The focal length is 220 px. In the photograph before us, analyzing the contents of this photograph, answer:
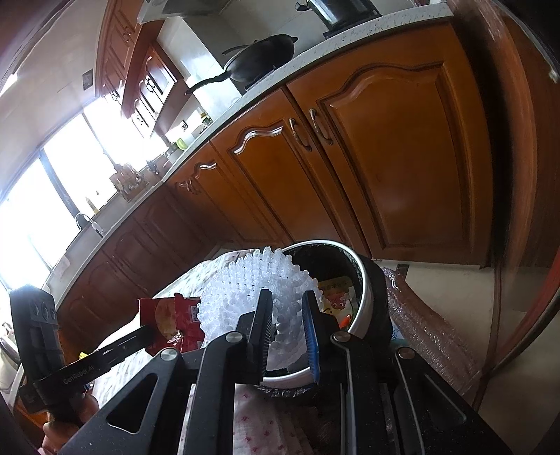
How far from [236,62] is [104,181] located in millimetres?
1815

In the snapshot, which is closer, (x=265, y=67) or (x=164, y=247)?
(x=265, y=67)

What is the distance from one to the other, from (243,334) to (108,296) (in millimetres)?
1694

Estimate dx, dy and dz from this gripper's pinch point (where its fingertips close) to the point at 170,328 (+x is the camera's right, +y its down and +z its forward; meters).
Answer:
(-0.100, 0.040, 0.029)

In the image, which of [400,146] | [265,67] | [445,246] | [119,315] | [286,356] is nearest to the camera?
[286,356]

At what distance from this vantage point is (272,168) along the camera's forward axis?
0.725 metres

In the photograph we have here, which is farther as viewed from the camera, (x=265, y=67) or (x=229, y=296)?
(x=265, y=67)

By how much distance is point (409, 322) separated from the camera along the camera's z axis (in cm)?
38.6

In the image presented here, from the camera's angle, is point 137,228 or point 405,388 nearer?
point 405,388

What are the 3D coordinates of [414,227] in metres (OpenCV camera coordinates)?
(0.392, -0.039, 0.564)

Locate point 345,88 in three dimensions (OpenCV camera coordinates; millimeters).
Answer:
(138, -347, 385)

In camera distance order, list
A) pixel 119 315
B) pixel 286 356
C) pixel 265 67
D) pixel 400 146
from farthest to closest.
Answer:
pixel 119 315 > pixel 265 67 > pixel 400 146 > pixel 286 356

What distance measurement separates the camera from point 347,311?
24.7cm

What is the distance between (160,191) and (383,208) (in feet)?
4.969

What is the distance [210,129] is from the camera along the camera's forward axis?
0.711 m

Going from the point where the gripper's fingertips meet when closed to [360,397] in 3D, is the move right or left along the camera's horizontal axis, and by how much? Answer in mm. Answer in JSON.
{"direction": "right", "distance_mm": 21}

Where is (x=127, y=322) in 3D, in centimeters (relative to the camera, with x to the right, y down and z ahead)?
(-119.0, 61.9, 121.8)

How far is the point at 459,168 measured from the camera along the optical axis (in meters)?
0.355

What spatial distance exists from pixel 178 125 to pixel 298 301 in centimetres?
225.6

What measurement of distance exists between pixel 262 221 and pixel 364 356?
3.270 feet

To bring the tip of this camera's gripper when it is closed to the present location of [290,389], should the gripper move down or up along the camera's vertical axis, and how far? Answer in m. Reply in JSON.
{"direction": "down", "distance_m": 0.109}

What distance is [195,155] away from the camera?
3.026ft

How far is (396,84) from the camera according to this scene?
0.313m

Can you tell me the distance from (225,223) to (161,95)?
3.466ft

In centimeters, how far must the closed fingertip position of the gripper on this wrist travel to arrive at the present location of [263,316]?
3.5

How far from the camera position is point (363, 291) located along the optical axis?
0.190 metres

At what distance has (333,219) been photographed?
2.469 feet
